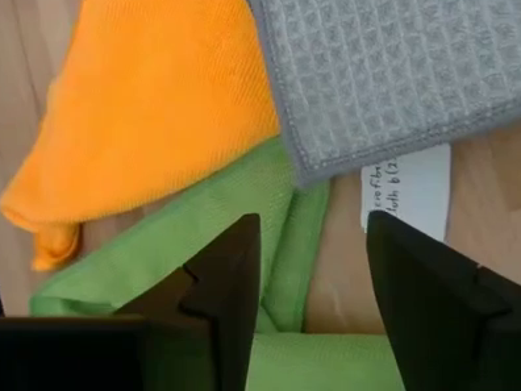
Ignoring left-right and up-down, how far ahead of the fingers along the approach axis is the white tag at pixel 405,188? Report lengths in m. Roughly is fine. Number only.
0.06
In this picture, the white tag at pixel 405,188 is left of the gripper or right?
right
